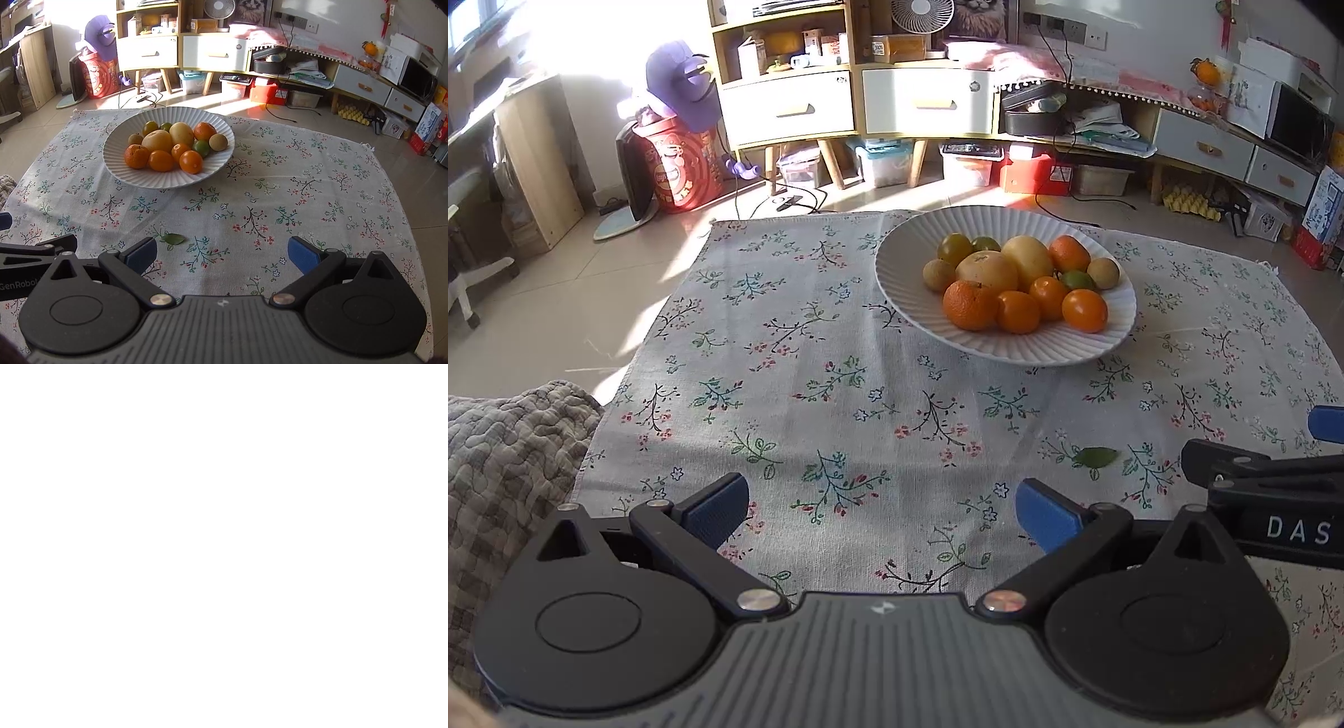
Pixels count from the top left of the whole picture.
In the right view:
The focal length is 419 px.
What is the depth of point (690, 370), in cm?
29.8
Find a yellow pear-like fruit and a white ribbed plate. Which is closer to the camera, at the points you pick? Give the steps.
Yellow pear-like fruit: pixel (987, 271), depth ≈ 29.8 cm
White ribbed plate: pixel (1109, 337), depth ≈ 25.9 cm
Depths: 25.9 < 29.8
Closer to the camera: white ribbed plate
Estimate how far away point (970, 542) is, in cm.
21.3
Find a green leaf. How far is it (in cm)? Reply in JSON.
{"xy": [1095, 455], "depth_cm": 24.1}
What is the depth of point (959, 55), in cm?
89.1
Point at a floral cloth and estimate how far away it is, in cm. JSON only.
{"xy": [813, 365], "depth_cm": 29.6}
